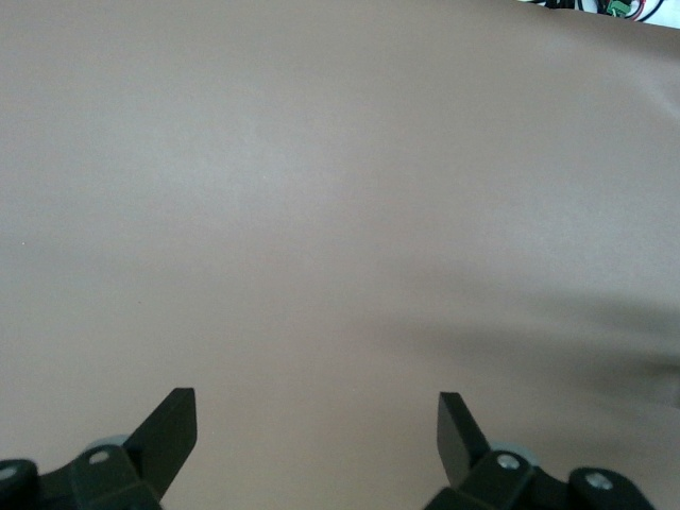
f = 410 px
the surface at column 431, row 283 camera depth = 24 inches.
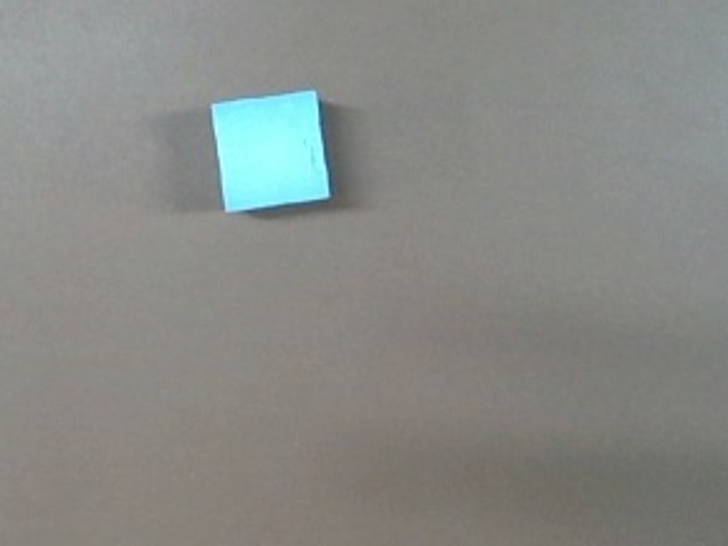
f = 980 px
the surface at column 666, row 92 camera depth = 25 inches.
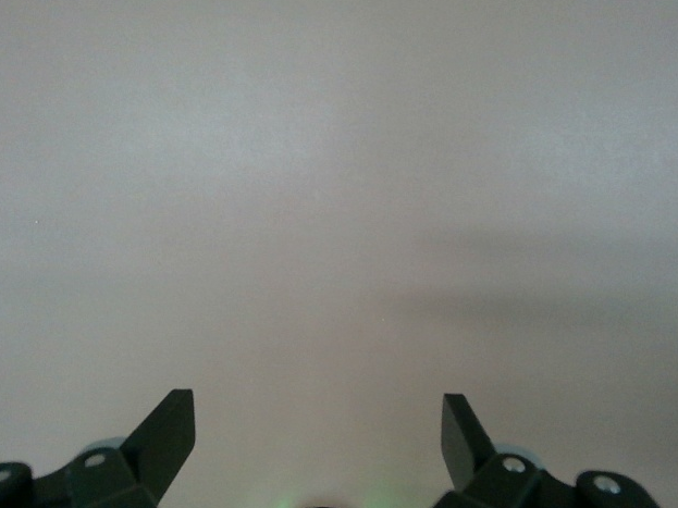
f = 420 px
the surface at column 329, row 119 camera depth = 24 inches.
